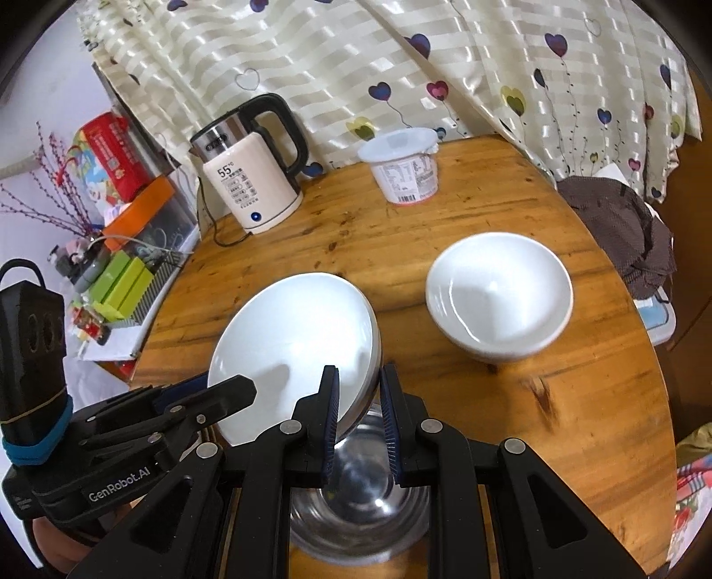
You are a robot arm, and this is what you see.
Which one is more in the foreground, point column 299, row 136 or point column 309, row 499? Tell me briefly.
It's point column 309, row 499.
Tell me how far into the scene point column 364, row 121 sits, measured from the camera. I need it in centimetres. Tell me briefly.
I'd estimate 51.5 cm.
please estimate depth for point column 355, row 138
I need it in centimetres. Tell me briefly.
I'd estimate 52.4 cm.
